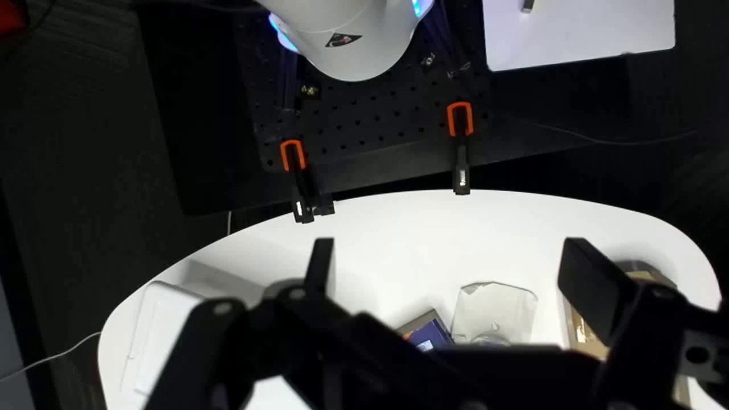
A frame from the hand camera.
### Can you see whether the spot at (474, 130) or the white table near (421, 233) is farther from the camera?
Looks like the white table near (421, 233).

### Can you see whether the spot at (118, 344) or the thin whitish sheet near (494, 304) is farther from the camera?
Looks like the spot at (118, 344).

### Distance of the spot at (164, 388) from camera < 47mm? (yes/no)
no

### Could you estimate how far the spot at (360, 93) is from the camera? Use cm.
Looks like 55.9cm.

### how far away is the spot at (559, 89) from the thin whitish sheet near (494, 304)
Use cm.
That's roughly 34.0cm.

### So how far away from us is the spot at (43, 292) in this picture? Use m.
It's roughly 1.807m from the lens.

